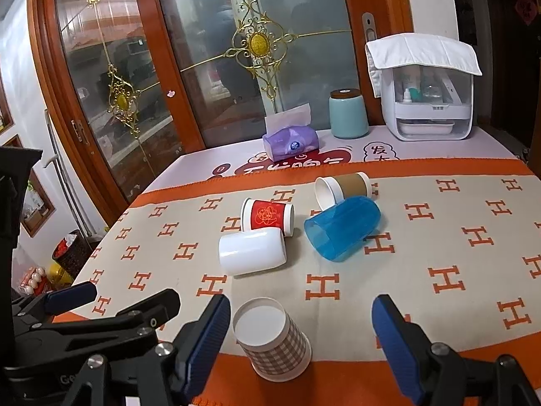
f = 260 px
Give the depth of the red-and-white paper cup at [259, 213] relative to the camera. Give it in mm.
394
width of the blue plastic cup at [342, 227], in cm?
6.5
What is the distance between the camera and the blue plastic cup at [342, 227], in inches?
13.6
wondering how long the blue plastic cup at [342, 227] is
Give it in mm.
114
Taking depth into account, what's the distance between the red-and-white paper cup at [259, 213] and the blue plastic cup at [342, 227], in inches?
5.2
